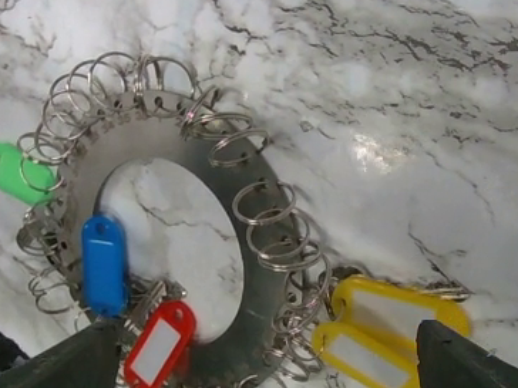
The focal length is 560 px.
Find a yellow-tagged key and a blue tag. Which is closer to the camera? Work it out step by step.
Yellow-tagged key: pixel (389, 313), depth: about 19.7 cm
Blue tag: pixel (101, 235), depth: about 25.8 cm
Compare the depths: 19.7 < 25.8
Closer: yellow-tagged key
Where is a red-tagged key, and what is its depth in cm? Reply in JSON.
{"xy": [155, 356], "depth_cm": 25.8}
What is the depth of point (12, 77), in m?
0.269
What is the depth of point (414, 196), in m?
0.179
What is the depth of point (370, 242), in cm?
19.4
